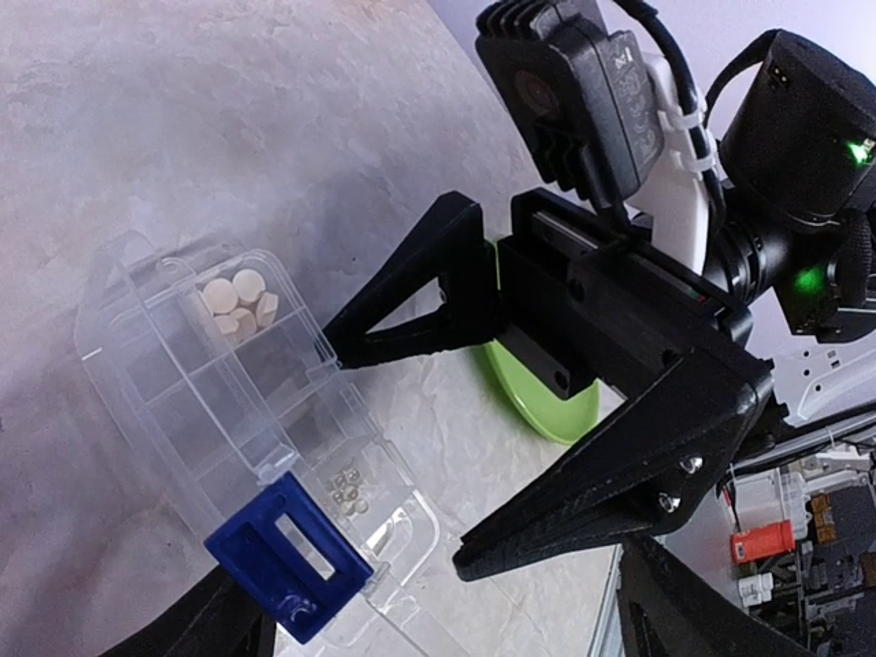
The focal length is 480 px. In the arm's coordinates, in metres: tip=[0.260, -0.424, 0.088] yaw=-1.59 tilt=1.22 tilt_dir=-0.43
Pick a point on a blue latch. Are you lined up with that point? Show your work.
Blue latch: at (251, 546)
Where the gripper would land if it went straight down: (268, 576)
Gap right in the picture ~ -0.044 m
Gap up in the picture ~ -0.001 m
Picture right, in the arm's axes = (cos(yaw), sin(yaw)) = (cos(-1.59), sin(-1.59)) = (-0.019, -1.000)
Picture up, in the arm's axes = (-sin(yaw), cos(yaw)) = (1.000, -0.019)
Move = gap right * picture right + gap up * picture up = -0.044 * (-0.019, -1.000) + (-0.001) * (1.000, -0.019) = (0.000, 0.044) m
New position = tip + move = (0.260, -0.424) + (0.000, 0.044) = (0.260, -0.380) m
Distance to move = sqrt(0.000**2 + 0.044**2) = 0.044 m
Lined up (within 0.02 m)? 0.044 >= 0.02, so no
